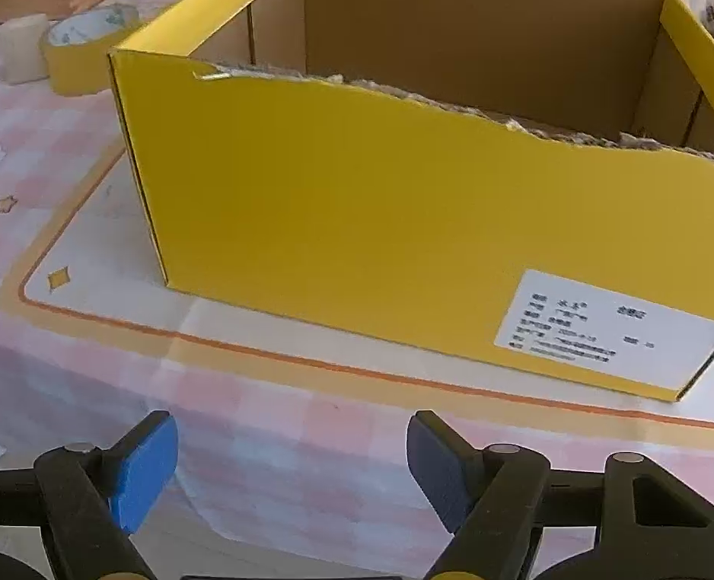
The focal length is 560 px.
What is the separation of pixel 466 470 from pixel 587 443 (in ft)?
0.46

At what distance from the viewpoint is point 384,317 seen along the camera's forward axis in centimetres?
22.3

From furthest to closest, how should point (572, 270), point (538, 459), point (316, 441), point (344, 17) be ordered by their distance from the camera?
point (344, 17) → point (316, 441) → point (572, 270) → point (538, 459)

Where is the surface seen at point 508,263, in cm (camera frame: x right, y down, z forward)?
(5.1, -0.9, 18.8)

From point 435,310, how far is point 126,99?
13.4cm

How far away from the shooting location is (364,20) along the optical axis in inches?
13.36

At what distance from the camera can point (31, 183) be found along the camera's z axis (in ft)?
0.99

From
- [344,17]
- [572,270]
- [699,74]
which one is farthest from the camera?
[344,17]

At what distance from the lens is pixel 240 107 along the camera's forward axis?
0.546 ft

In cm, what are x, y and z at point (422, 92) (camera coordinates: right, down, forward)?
(4.6, -13.3, 37.0)

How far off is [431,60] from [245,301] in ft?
0.70

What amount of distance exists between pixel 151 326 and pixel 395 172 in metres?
0.13

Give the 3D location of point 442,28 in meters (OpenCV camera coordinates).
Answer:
(0.058, -0.164, 0.332)

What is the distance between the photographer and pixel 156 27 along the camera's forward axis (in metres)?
0.18

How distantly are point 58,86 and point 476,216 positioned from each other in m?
0.35

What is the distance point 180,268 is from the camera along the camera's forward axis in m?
0.23

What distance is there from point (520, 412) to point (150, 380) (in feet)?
0.49

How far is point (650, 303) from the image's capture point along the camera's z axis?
185 millimetres

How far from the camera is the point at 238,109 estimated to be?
0.548 ft

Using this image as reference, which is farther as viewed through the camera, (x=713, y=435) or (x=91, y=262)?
(x=91, y=262)

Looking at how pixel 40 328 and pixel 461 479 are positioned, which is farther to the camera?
pixel 40 328

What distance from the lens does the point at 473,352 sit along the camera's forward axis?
0.23 meters

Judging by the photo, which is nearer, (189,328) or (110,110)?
(189,328)
